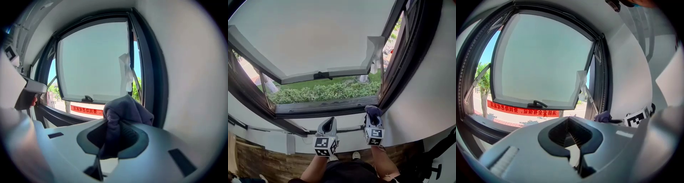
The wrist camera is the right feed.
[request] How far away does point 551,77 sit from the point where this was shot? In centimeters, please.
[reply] 40.8
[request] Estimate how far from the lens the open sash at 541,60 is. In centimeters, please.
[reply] 33.9
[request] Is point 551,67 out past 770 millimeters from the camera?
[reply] Nope.
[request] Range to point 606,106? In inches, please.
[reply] 12.3
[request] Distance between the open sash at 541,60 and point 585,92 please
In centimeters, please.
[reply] 43.8
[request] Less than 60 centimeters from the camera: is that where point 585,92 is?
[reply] Yep.
